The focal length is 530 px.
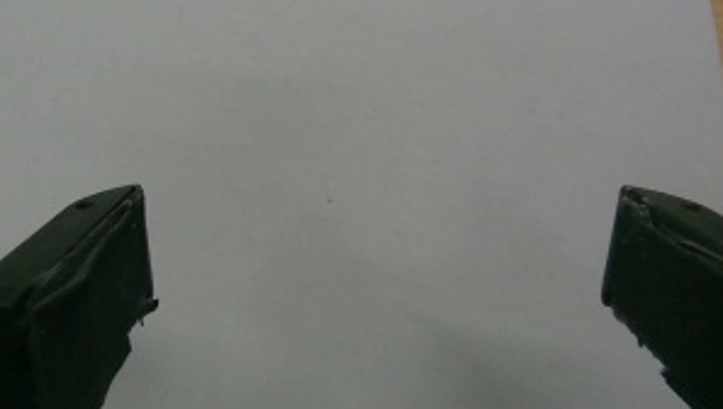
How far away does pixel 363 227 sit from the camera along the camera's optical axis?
0.475 feet

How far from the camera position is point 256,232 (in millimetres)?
140

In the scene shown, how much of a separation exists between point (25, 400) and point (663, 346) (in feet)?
0.291

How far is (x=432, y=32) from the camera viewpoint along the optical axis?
0.604 ft

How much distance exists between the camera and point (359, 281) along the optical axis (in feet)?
0.450

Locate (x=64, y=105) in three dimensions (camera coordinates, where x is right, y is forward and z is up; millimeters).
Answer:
(-90, 152, 30)

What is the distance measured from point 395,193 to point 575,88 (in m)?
0.076

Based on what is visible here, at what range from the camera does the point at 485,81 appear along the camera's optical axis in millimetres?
175

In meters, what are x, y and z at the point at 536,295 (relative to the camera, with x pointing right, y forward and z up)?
(0.045, 0.141, -0.024)

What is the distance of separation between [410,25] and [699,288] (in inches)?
5.34

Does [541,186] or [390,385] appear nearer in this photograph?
[390,385]

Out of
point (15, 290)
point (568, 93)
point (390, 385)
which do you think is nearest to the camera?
point (15, 290)

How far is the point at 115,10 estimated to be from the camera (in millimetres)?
173

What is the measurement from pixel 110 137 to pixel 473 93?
11.3 cm

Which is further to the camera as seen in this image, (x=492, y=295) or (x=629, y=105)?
(x=629, y=105)

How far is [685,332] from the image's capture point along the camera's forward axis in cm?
7.9

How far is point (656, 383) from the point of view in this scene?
0.134 metres

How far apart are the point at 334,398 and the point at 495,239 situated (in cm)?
6.0

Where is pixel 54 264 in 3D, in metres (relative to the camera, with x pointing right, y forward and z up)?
(-0.039, 0.066, -0.008)

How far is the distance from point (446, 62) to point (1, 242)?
14.3 centimetres

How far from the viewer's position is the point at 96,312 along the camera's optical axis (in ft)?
0.238

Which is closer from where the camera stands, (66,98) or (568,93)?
(66,98)

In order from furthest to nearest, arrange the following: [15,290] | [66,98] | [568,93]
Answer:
[568,93] → [66,98] → [15,290]
